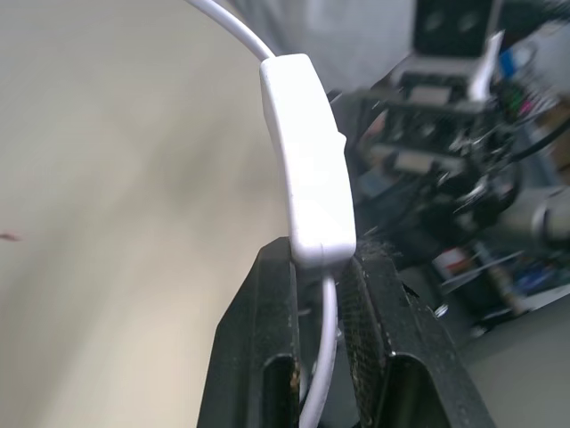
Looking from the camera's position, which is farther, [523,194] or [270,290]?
[523,194]

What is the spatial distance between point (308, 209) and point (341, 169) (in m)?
0.014

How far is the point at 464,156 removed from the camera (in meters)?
0.189

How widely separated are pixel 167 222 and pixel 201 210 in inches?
1.33

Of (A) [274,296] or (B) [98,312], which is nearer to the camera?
(A) [274,296]

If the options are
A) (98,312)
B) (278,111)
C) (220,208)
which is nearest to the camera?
(278,111)

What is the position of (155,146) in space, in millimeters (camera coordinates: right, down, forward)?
(-101, -54, 273)

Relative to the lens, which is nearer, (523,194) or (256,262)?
(256,262)

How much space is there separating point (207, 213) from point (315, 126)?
0.201 metres

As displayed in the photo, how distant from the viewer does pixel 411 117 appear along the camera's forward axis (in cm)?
19.1

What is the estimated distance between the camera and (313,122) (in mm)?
90

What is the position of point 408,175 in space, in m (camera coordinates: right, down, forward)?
(0.073, -0.024, 0.209)

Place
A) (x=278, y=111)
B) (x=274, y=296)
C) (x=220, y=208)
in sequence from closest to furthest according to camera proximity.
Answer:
(x=274, y=296)
(x=278, y=111)
(x=220, y=208)

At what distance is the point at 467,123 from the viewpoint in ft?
0.592

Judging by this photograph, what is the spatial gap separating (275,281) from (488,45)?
0.595 feet

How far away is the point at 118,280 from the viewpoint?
201mm

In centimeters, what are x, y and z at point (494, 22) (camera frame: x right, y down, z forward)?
(10.5, -9.6, 17.3)

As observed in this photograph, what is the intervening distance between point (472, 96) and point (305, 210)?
0.515 feet

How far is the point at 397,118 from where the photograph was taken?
194mm

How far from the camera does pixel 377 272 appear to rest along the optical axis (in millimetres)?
75

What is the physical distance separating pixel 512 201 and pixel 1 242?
0.370 m

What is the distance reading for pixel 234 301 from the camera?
0.225 feet

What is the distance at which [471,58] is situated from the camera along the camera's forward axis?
18.4 centimetres
